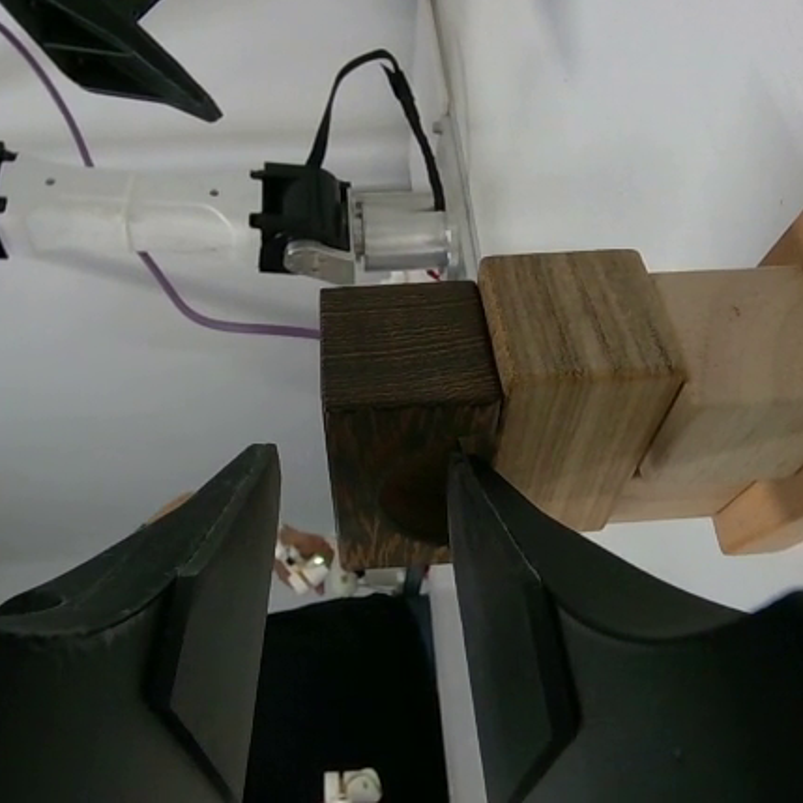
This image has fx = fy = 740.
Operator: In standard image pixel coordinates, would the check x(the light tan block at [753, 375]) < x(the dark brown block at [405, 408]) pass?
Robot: no
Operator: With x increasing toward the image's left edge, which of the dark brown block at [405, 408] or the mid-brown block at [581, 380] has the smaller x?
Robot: the mid-brown block
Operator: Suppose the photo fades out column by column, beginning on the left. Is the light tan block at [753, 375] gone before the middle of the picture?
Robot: no
